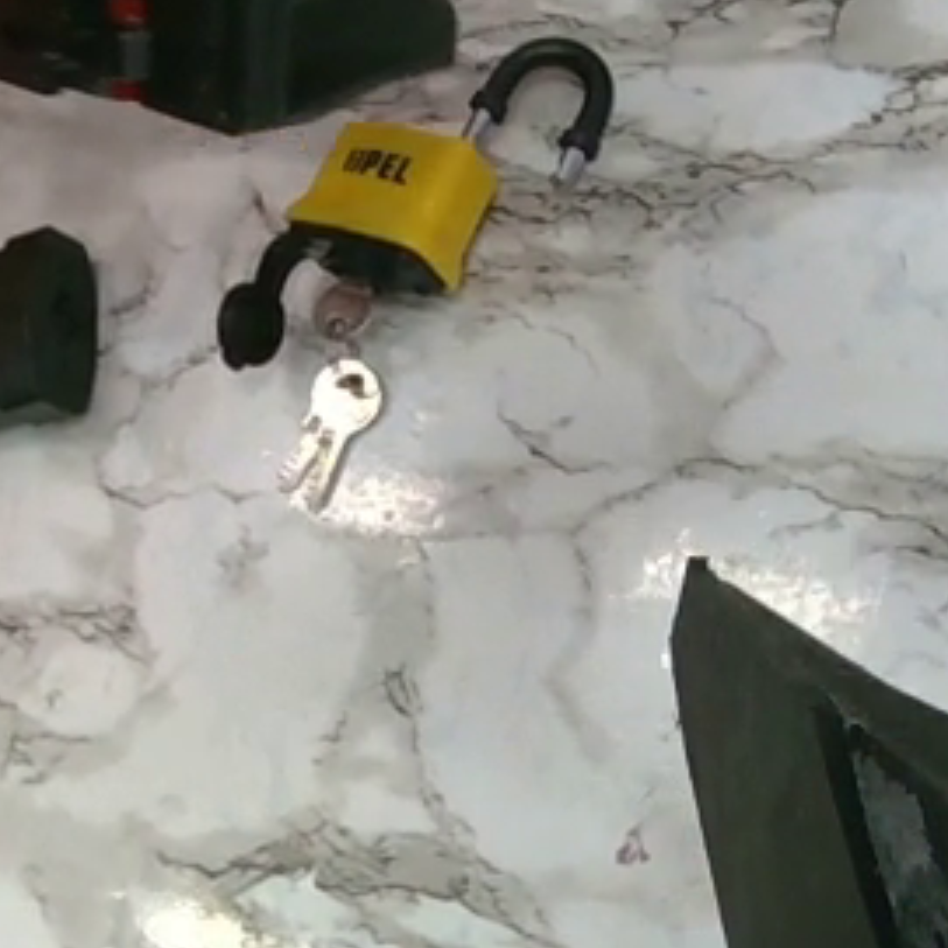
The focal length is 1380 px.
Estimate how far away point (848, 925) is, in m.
0.095
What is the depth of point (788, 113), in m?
0.339
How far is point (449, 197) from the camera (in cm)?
35.0
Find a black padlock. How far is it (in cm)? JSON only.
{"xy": [8, 323], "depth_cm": 39.9}
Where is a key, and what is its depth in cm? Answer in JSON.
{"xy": [344, 397], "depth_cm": 37.3}
